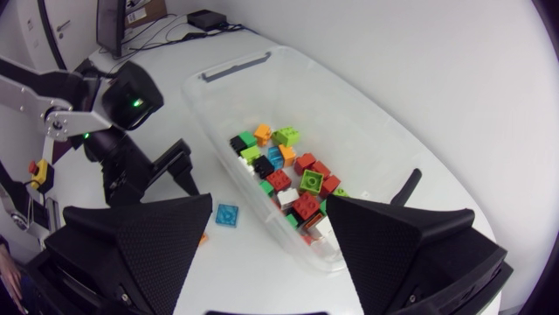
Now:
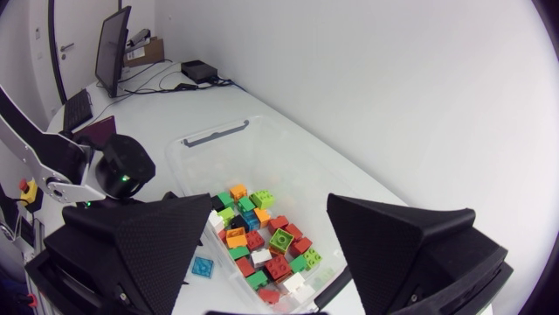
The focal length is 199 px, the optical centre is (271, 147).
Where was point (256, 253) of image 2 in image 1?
[282, 193]
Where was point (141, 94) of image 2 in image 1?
[147, 49]
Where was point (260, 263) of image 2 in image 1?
[287, 204]
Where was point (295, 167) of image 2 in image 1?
[324, 98]
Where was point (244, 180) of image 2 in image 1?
[268, 117]
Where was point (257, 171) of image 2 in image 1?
[280, 106]
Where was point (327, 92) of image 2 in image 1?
[346, 30]
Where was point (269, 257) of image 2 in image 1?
[296, 197]
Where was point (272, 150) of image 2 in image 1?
[296, 82]
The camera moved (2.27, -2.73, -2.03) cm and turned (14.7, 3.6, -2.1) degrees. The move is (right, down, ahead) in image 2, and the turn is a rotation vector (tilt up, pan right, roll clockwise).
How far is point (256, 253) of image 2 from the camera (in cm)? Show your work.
In image 1: (282, 193)
Lens distortion: too large to triangulate
Depth ≈ 29.7 cm
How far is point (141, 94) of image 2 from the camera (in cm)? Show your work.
In image 1: (147, 49)
Lens distortion: too large to triangulate
Depth ≈ 75.6 cm
